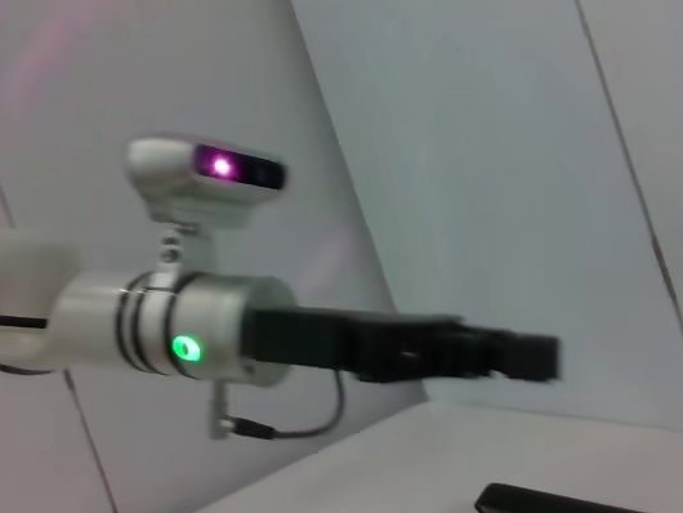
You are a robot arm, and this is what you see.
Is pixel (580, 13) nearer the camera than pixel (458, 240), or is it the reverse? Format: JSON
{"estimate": "pixel (580, 13)"}

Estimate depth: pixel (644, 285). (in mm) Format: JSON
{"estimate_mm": 619}

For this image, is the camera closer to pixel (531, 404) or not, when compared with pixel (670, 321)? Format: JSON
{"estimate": false}

